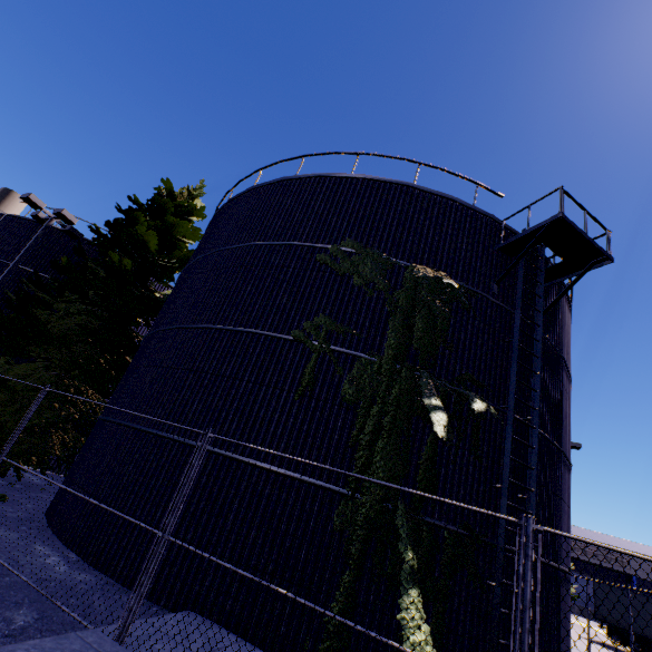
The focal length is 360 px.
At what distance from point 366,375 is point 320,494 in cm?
283

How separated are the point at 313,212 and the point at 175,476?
833cm

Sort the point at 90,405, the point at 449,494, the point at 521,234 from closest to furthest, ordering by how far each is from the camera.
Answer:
the point at 449,494 → the point at 521,234 → the point at 90,405

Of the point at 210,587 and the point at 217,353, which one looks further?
the point at 217,353

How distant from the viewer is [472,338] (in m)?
9.66

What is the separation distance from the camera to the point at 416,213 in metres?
11.0

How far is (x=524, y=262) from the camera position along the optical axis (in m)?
11.6

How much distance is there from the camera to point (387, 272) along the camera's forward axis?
9.99m

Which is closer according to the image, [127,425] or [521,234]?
[127,425]

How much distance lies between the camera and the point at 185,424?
8.69 metres

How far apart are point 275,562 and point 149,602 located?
2532mm

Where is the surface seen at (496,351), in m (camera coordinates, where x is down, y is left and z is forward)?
(0.70, -4.71, 9.86)

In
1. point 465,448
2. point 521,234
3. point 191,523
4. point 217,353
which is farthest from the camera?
point 521,234

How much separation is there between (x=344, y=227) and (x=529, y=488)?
8.37m

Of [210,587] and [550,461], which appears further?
[550,461]

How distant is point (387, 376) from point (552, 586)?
677cm

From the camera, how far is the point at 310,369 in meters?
8.66

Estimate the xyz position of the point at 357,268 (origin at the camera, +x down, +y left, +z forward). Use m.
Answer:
(-1.63, -0.87, 10.01)

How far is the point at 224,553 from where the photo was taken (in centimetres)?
701

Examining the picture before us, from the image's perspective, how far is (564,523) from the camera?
1013 cm

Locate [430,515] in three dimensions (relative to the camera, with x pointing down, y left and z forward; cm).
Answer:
(408, -226, 764)

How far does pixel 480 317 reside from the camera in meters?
10.0

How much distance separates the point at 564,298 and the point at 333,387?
33.3 ft
